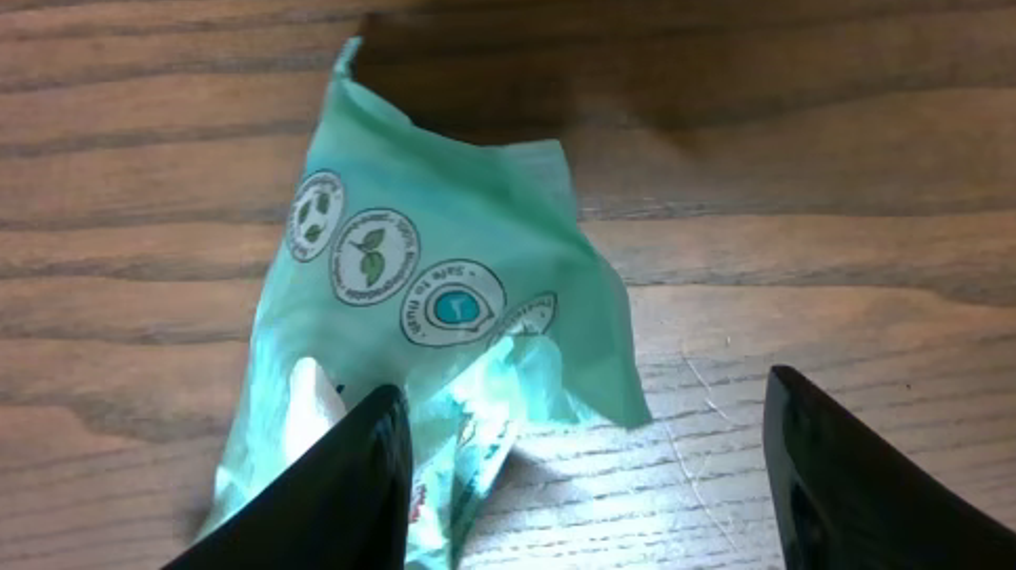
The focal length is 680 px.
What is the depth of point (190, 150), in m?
0.129
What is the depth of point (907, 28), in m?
0.128
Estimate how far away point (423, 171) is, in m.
0.105
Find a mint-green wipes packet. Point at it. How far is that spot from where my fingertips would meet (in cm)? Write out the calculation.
Where the fingertips would meet: pixel (568, 439), depth ≈ 9.5 cm
Mint-green wipes packet: pixel (442, 289), depth ≈ 9.6 cm
Forward = object depth - fingertip depth = 9.6 - 9.5 = 0.1 cm
Right of the fingertips ≈ -1.8 cm
Down from the fingertips ≈ -2.1 cm
Total distance = √(forward² + right² + down²) = √(0.1² + (-1.8)² + (-2.1)²) = 2.8 cm
